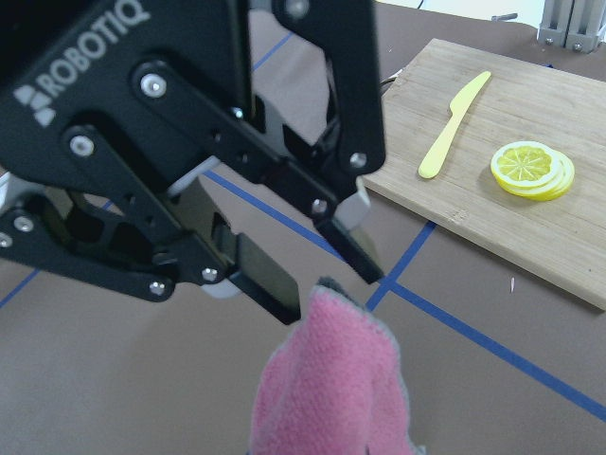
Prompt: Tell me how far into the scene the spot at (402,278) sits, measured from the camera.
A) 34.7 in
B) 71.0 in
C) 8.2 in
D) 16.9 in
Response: D) 16.9 in

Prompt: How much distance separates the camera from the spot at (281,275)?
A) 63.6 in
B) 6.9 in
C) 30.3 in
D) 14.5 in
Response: B) 6.9 in

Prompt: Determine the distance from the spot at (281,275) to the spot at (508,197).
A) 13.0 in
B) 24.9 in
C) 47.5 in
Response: A) 13.0 in

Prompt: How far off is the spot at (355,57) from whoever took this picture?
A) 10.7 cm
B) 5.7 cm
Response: A) 10.7 cm

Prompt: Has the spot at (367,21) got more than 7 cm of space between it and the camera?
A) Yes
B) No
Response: A) Yes

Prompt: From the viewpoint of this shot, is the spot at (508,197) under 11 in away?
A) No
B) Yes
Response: A) No

